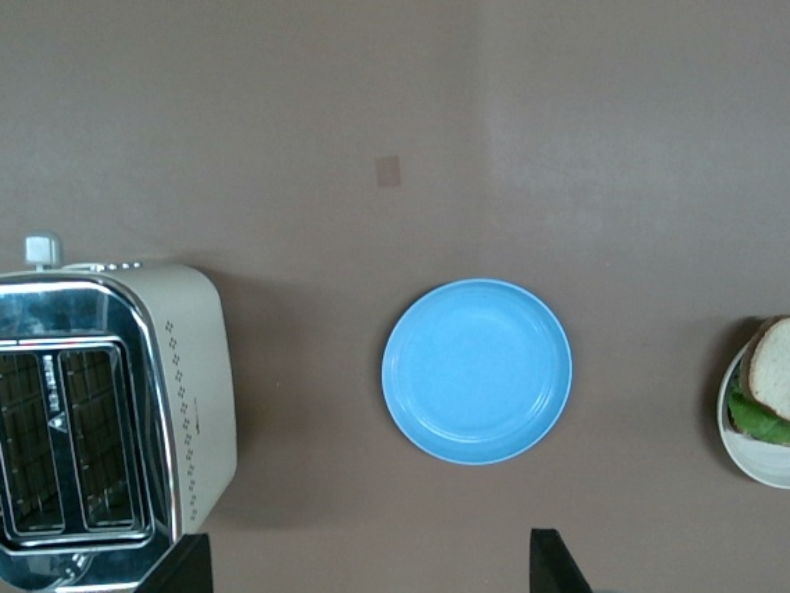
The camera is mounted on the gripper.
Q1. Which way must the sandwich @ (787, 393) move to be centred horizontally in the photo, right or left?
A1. left

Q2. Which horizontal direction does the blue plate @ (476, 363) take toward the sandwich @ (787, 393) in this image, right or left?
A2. right

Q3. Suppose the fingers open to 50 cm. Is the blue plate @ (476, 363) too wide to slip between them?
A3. no

